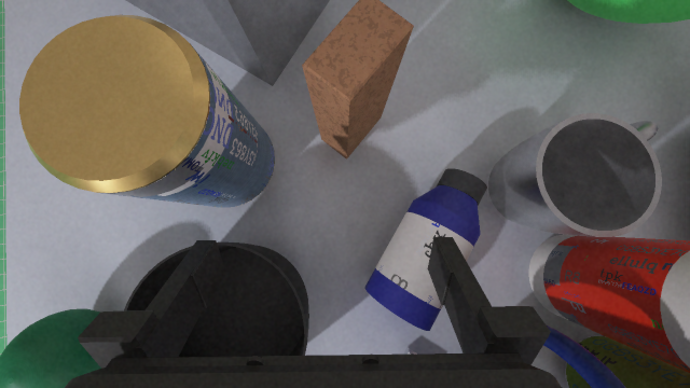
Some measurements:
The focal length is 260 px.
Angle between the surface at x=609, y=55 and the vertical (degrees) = 90
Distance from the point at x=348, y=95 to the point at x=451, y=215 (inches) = 3.8
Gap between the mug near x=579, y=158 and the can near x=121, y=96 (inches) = 6.4
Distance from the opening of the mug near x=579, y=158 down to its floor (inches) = 2.2
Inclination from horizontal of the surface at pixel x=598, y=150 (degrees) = 87
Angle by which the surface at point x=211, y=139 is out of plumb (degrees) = 0
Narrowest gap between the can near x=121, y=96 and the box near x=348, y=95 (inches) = 1.5
